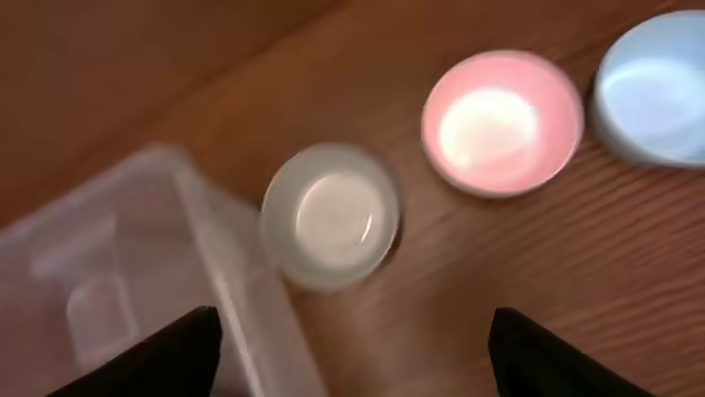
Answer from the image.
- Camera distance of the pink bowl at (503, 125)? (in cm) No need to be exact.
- Depth: 32 cm.
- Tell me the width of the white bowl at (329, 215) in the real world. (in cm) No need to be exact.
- About 14 cm, judging by the image.
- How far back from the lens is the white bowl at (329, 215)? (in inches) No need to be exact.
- 14 in.
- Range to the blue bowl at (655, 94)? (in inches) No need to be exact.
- Around 12 in.
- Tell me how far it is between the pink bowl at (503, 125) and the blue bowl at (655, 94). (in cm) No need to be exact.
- Just about 13 cm.
